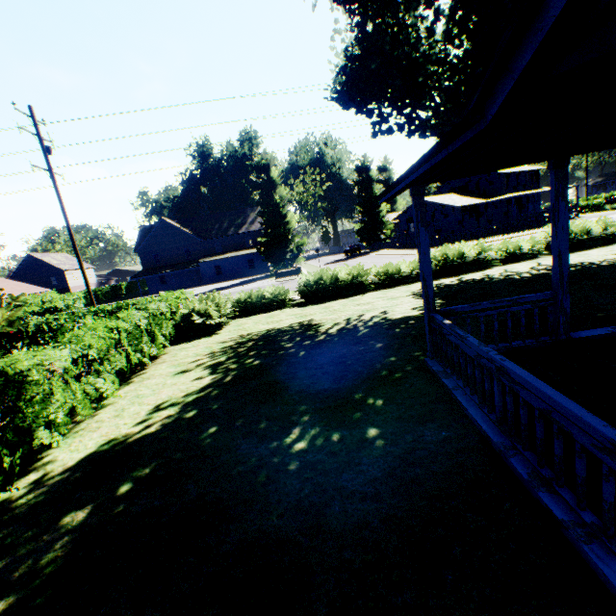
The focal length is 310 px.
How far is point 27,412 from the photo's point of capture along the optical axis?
17.4ft

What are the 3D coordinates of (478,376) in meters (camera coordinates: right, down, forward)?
(2.43, 0.98, 4.39)

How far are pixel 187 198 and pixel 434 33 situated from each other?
61324 millimetres

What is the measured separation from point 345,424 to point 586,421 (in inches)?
125

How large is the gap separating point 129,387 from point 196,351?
8.60ft

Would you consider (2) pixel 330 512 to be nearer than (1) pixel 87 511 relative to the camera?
Yes

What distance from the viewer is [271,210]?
39.2 metres

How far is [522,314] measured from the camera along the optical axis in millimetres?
6117

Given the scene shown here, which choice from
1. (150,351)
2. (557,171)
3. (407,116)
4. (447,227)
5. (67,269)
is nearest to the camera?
(557,171)

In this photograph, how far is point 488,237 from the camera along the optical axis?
34.7 m

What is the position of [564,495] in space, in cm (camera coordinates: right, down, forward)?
(238, 174, 286)

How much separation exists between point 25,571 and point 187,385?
4.60 metres

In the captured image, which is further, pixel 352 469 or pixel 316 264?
pixel 316 264

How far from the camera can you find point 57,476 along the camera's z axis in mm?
5012

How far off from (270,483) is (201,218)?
5581 centimetres

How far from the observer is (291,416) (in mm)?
5535

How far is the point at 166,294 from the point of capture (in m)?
15.2

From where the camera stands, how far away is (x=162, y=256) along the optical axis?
49969mm

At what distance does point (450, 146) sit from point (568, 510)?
134 inches

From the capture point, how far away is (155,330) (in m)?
11.1

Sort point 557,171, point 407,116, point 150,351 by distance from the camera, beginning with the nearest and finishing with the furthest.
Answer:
point 557,171, point 150,351, point 407,116

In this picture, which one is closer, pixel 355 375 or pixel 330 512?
pixel 330 512

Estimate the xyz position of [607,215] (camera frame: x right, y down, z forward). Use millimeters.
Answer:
(36717, -11375, 37719)
